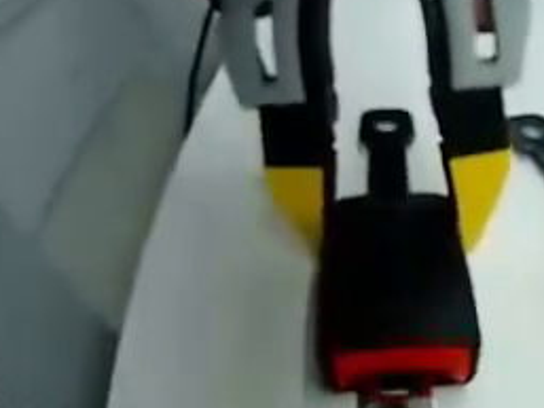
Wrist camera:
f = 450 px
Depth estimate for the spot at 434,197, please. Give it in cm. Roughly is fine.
It's about 16 cm away.
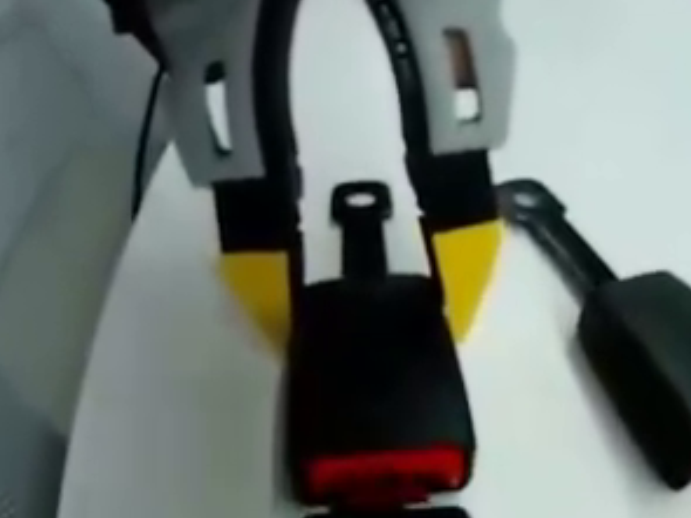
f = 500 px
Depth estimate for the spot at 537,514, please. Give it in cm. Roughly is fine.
It's about 13 cm away.
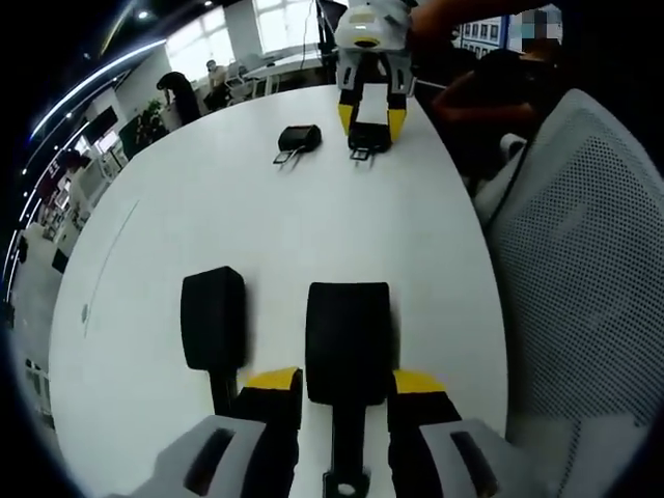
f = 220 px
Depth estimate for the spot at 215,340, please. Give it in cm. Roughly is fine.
It's about 12 cm away.
